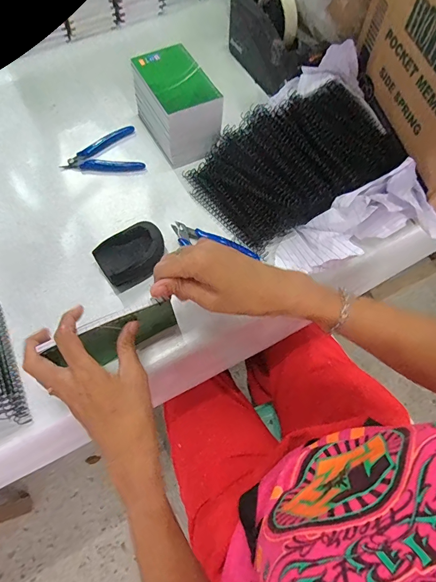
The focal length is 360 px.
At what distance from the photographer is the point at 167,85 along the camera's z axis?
1.548 feet

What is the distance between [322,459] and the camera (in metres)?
0.38

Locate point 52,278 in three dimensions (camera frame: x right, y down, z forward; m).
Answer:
(-0.206, -0.015, 0.449)

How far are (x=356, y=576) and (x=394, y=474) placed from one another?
8.7 cm

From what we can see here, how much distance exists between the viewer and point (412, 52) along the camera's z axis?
431 millimetres

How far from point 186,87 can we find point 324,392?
47.1cm

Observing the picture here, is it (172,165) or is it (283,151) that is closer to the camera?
(283,151)

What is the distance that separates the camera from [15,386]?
38.0 cm

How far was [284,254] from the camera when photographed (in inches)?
18.31

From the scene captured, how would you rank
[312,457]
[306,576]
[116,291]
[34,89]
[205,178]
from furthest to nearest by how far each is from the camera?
[34,89]
[205,178]
[116,291]
[312,457]
[306,576]

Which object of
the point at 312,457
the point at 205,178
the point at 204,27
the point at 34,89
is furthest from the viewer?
the point at 204,27

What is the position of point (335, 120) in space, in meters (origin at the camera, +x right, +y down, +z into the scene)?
(0.156, -0.227, 0.480)

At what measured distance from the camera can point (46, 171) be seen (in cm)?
51.5

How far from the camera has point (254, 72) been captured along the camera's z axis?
59.7 cm

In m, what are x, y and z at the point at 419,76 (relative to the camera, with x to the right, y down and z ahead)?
(0.239, -0.254, 0.428)

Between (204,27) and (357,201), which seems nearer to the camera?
(357,201)

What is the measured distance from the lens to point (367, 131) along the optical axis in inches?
19.10

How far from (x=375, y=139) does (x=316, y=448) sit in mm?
400

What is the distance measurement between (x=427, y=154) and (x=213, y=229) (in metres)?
0.28

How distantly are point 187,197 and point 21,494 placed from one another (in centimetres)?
96.2

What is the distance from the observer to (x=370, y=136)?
0.48 metres

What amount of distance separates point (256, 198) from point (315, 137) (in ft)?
0.37

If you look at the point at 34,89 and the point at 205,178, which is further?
the point at 34,89
